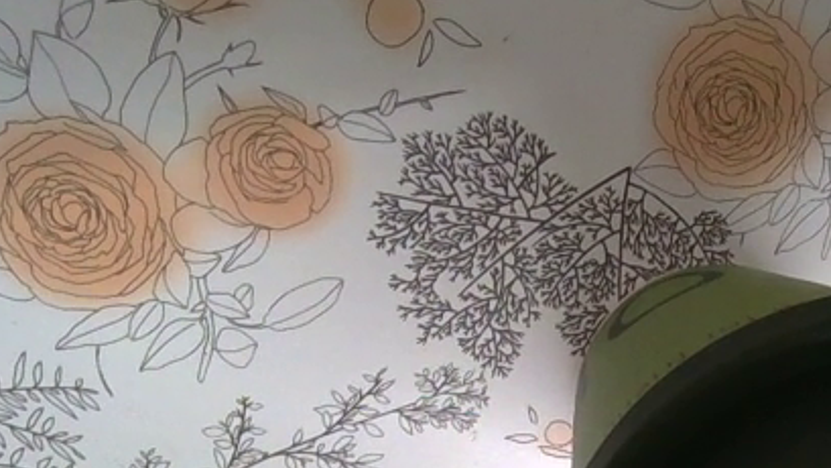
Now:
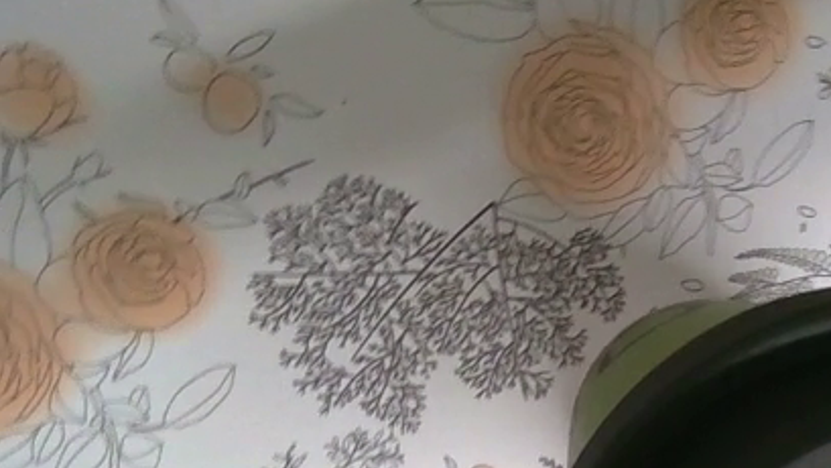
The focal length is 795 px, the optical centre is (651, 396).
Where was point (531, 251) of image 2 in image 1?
[654, 222]
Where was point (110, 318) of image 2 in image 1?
[231, 209]
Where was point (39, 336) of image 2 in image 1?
[158, 215]
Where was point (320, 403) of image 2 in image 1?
[419, 332]
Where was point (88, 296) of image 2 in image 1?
[214, 183]
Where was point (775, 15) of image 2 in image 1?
out of view
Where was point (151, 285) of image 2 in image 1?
[278, 185]
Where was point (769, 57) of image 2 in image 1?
out of view
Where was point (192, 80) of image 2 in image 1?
out of view
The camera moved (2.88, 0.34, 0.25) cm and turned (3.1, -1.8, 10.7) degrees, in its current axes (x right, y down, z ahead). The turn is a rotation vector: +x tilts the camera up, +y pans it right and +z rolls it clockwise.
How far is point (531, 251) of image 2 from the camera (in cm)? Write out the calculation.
Match in image 1: (654, 222)
Lens distortion: small
Corrected for the turn = (654, 222) rotated by (-3.1, 1.8, -10.7) degrees = (651, 266)
Disparity in x = 651 − 531 = 120 px
Pixels from centre = 651 − 651 = 0 px
Depth = (focal length × move right − pixels from centre × move ahead) / disparity = (795 × 2.88 − 0 × 0.25) / 120 = (2289.6 − 0) / 120 = 2289.6 / 120 = 19.1 cm
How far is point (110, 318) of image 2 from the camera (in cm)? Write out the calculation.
Match in image 1: (231, 209)
Lens distortion: small
Corrected for the turn = (231, 209) rotated by (-3.1, 1.8, -10.7) degrees = (243, 333)
Disparity in x = 243 − 110 = 133 px
Pixels from centre = 243 − 651 = -408 px
Depth = (focal length × move right − pixels from centre × move ahead) / disparity = (795 × 2.88 − (-408) × 0.25) / 133 = (2289.6 − (-102)) / 133 = 2391.6 / 133 = 18.0 cm
